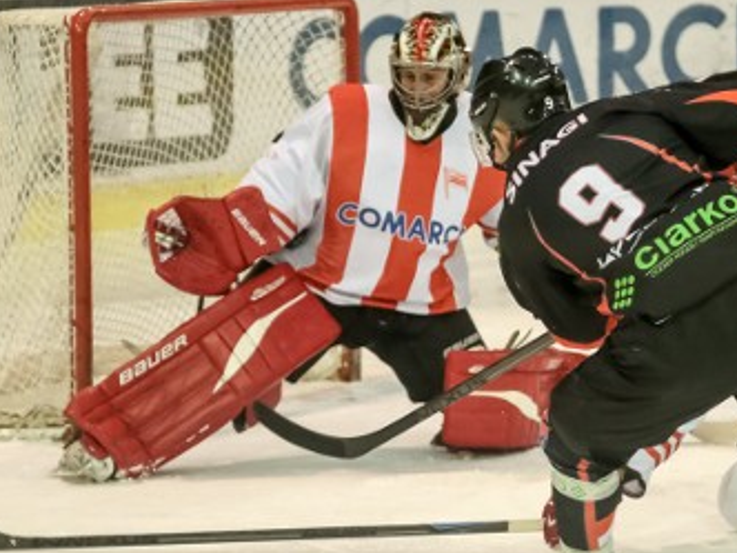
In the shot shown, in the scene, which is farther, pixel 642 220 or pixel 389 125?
pixel 389 125

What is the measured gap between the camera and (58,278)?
10311 mm

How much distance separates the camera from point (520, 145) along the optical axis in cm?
683

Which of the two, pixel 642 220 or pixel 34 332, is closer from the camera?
pixel 642 220

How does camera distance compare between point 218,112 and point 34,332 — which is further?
point 218,112

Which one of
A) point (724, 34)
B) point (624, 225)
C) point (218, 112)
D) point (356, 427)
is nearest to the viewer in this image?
point (624, 225)

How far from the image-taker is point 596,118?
6731 millimetres

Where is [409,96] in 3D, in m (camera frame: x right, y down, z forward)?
(0.08, -0.34, 9.64)

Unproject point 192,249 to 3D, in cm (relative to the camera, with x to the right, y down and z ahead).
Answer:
(-33, -5, 949)

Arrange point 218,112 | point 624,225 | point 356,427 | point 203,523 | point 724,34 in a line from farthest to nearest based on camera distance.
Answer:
point 724,34 > point 218,112 > point 356,427 > point 203,523 > point 624,225

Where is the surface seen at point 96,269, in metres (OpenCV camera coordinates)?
(-0.63, -0.02, 11.87)

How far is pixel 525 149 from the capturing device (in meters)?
6.79

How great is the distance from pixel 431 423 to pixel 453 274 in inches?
16.5

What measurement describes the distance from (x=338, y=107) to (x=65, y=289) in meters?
0.79

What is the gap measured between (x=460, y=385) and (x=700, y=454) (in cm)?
51

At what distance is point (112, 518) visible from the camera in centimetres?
874

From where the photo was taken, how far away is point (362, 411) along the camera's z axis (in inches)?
417

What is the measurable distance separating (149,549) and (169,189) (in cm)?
381

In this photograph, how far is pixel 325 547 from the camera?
825 cm

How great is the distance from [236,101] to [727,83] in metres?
5.28

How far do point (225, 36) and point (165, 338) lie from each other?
2.65 m

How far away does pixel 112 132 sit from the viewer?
1196 centimetres

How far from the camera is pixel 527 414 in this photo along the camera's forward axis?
961 centimetres
